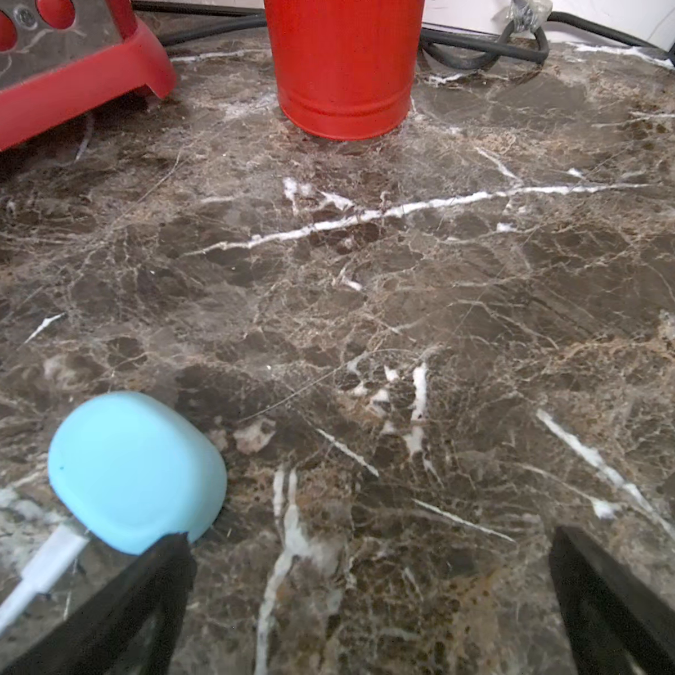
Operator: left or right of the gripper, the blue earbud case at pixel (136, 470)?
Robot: left
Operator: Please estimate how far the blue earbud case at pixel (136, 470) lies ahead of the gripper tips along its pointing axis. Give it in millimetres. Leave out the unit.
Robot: 28
